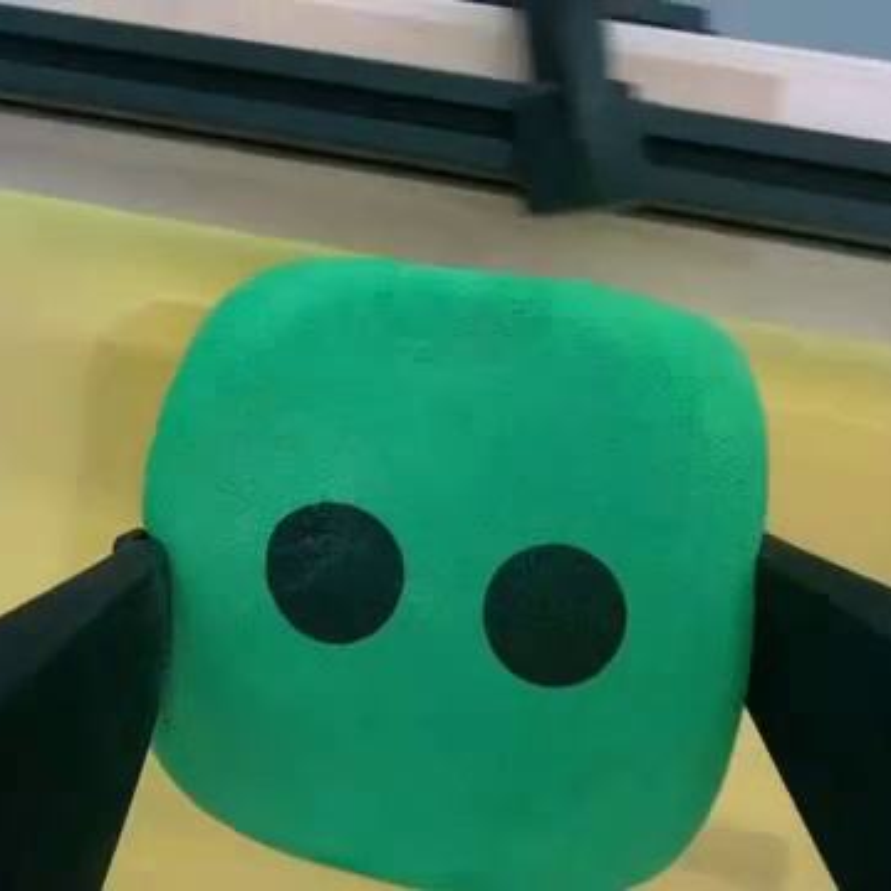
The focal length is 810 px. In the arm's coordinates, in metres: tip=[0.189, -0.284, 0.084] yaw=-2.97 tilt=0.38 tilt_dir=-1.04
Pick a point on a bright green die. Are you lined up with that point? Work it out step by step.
Bright green die: pixel (456, 466)
Where the gripper would land: (468, 581)
Offset right in the image ≈ -0.001 m
Offset up in the image ≈ 0.016 m
Image right, in the arm's axes = (cos(yaw), sin(yaw)) = (cos(-2.97), sin(-2.97)) = (-0.985, -0.171)
Image up, in the arm's axes = (-sin(yaw), cos(yaw)) = (0.171, -0.985)
Move = offset right × image right + offset up × image up = -0.001 × (-0.985, -0.171) + 0.016 × (0.171, -0.985) = (0.004, -0.016) m
New position = tip + move = (0.189, -0.284) + (0.004, -0.016) = (0.193, -0.300) m
Length of the move = √(0.004² + (-0.016)²) = 0.016 m
Lined up (within 0.02 m)? 0.016 < 0.02, so yes
